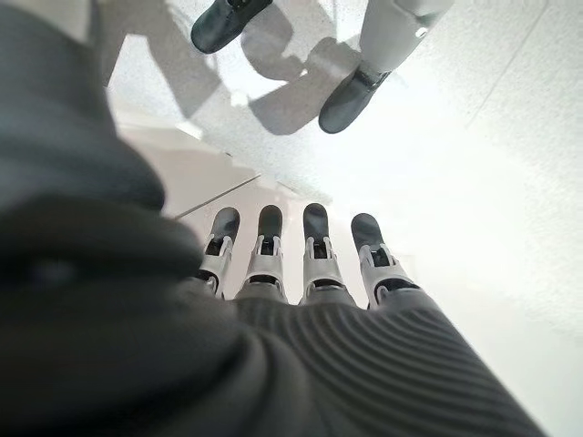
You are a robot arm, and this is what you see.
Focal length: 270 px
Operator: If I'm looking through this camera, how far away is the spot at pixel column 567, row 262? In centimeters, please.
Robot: Its depth is about 47.7 cm.
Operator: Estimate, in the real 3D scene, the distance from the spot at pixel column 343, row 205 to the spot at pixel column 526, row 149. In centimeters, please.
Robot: The distance is about 30.9 cm.
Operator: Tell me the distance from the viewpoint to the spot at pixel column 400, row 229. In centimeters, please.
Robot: The spot at pixel column 400, row 229 sits about 51.8 cm away.
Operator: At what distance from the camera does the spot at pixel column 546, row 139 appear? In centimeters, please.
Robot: Depth: 43.8 cm.
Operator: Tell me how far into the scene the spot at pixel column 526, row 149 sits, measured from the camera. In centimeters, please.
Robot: Looks like 44.8 cm.
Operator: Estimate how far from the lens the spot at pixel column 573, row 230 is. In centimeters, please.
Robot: 46.5 cm.
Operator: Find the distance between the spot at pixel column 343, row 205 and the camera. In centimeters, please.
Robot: Depth: 52.5 cm.
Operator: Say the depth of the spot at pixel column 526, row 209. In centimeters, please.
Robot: Depth: 47.5 cm.
